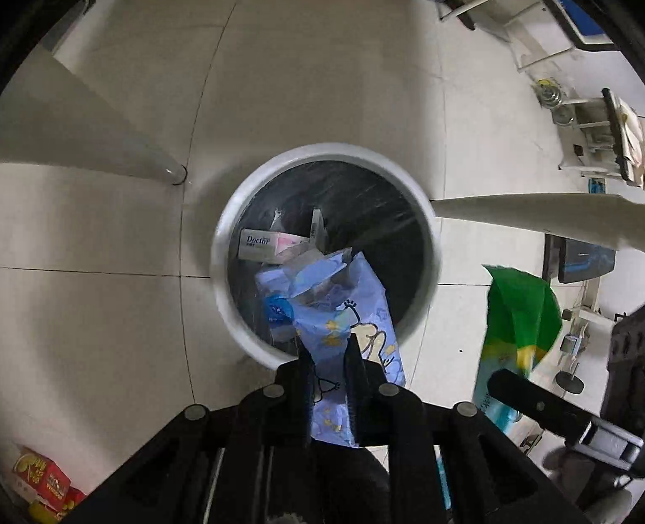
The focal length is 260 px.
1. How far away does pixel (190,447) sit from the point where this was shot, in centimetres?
around 5.2 cm
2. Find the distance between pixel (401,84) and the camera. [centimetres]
around 50.5 cm
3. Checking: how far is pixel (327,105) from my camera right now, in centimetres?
around 47.3 cm
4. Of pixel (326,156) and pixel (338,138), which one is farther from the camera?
pixel (338,138)
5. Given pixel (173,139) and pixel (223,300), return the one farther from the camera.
pixel (173,139)
